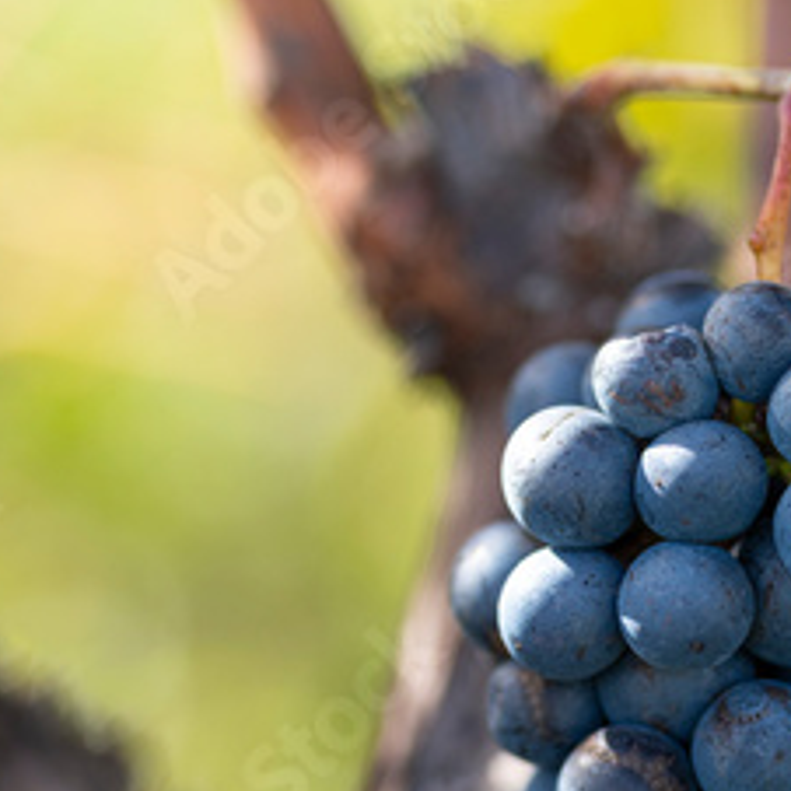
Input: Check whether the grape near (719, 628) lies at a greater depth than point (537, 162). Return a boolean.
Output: false
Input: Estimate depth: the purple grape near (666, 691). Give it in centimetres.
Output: 24 centimetres
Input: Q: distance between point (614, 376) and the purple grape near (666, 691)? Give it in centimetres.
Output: 3 centimetres
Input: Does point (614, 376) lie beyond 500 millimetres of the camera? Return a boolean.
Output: false
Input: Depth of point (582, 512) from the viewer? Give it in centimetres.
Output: 23 centimetres
